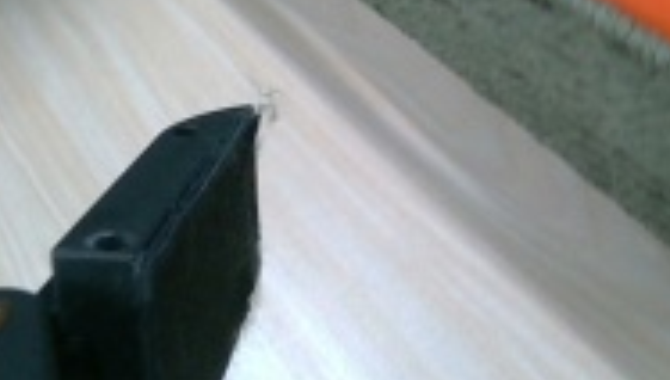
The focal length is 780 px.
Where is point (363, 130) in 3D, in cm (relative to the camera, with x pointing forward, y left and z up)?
(31.8, -1.2, 2.4)

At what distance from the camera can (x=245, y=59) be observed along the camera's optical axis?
36.1cm

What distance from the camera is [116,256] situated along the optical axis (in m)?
0.070

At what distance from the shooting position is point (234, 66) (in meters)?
0.362

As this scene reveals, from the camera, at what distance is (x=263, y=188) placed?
0.330 m

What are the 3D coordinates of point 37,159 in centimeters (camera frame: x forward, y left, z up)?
(39.7, 14.4, 1.6)

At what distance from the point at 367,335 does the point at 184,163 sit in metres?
0.209

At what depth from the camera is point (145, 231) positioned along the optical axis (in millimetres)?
74

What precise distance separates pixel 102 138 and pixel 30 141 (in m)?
0.046

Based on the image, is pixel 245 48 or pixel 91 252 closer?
pixel 91 252

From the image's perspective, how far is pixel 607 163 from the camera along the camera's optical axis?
0.231m

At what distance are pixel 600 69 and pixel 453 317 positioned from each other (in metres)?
0.123

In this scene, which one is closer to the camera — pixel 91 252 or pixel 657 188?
pixel 91 252

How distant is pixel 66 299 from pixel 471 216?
224 millimetres

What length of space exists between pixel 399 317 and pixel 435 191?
0.157ft

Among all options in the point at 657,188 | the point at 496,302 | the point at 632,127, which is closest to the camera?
the point at 632,127

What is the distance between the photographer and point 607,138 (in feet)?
0.688

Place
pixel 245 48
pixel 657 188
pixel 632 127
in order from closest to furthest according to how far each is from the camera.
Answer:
pixel 632 127
pixel 657 188
pixel 245 48

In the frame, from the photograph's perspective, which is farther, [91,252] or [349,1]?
[349,1]

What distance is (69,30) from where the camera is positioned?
42.5cm

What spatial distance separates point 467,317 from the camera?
271 millimetres

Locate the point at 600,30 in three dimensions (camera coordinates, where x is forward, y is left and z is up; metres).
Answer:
(0.158, -0.056, 0.034)

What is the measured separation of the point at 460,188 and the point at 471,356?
0.061 m
